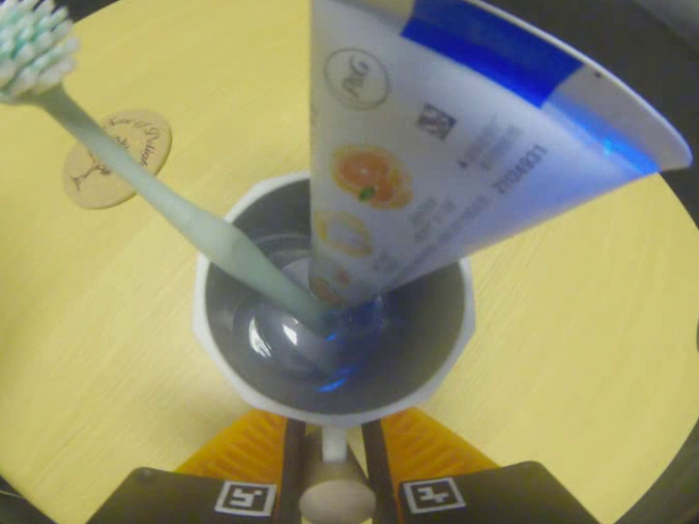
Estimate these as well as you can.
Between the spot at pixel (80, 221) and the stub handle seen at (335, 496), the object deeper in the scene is the spot at pixel (80, 221).
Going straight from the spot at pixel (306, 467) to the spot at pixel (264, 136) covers twenty-two centimetres.
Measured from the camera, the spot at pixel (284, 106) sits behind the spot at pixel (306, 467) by fourteen centimetres.
